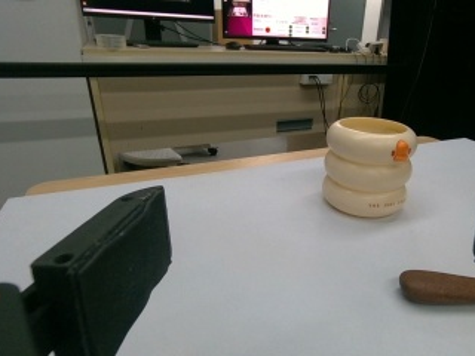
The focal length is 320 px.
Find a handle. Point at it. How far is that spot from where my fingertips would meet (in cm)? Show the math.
Where the fingertips would meet: pixel (316, 196), depth: about 11.2 cm
Handle: pixel (429, 287), depth: about 24.3 cm
Forward = object depth - fingertip depth = 24.3 - 11.2 = 13.1 cm
Right of the fingertips: about 9.9 cm
Down from the fingertips: about 7.7 cm
Distance = sqrt(forward^2 + right^2 + down^2) = sqrt(13.1^2 + 9.9^2 + 7.7^2) = 18.1 cm
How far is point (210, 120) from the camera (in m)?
1.505
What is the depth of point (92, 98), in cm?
124.0
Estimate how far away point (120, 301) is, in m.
0.065
